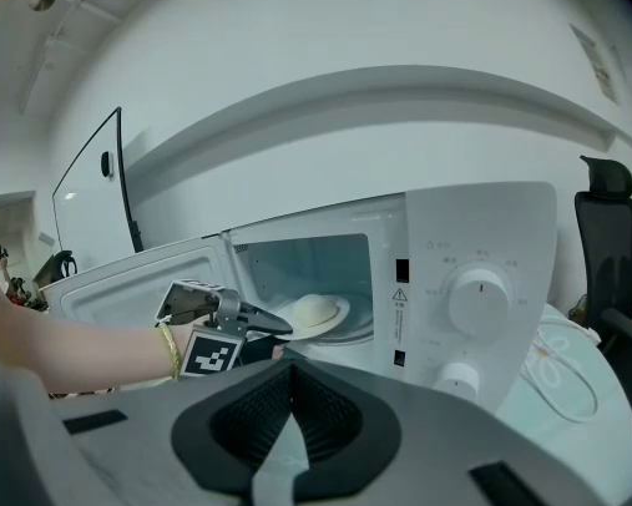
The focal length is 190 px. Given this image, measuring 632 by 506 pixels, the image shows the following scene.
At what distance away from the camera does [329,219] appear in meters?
0.204

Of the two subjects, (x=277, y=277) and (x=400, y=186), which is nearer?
(x=277, y=277)

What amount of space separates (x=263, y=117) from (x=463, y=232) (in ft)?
2.827

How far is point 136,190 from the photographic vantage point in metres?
0.807

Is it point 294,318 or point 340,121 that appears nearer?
point 294,318

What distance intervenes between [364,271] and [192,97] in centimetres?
94.0

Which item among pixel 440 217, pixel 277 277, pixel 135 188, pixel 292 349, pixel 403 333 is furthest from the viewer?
pixel 135 188

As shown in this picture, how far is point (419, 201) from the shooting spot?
12.2 centimetres

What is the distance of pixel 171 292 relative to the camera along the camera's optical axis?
0.686 feet

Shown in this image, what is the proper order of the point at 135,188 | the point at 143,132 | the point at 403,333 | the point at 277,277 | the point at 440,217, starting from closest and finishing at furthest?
1. the point at 440,217
2. the point at 403,333
3. the point at 277,277
4. the point at 143,132
5. the point at 135,188

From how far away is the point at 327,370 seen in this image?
0.089 metres

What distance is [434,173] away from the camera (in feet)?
2.191

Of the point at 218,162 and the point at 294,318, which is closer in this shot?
the point at 294,318

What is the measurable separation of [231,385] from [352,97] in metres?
0.907

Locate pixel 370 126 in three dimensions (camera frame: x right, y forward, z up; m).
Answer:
(0.223, 0.659, 0.490)

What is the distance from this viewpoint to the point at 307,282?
0.544 meters

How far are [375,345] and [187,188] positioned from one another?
999 millimetres

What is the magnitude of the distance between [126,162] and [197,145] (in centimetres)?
42.9

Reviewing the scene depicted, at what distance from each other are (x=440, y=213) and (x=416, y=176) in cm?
70.2

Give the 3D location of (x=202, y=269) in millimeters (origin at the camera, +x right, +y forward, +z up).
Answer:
(-215, 317, -31)

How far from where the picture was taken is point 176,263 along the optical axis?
0.278 metres

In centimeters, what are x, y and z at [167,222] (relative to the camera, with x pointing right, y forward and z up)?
(-79.4, 82.7, 17.6)

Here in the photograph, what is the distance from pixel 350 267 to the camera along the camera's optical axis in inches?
19.75
